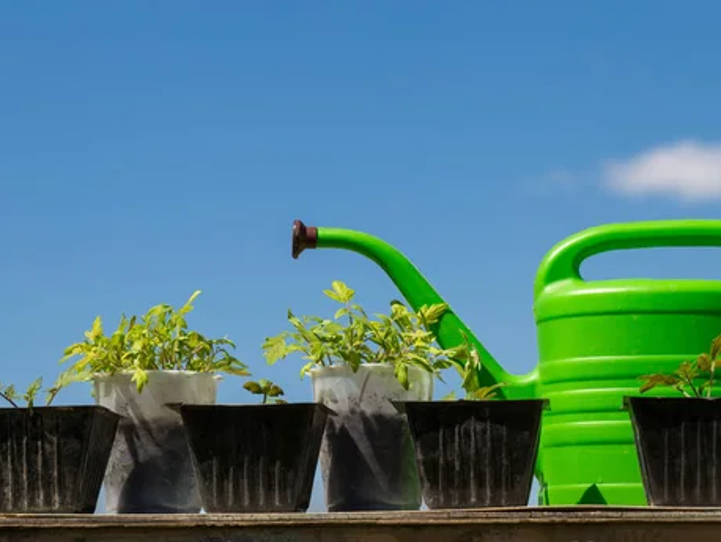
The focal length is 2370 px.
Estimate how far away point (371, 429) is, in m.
1.825
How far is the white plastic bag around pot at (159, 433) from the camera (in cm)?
183.2
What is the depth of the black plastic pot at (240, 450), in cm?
175.6
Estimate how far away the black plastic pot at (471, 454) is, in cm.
175.3
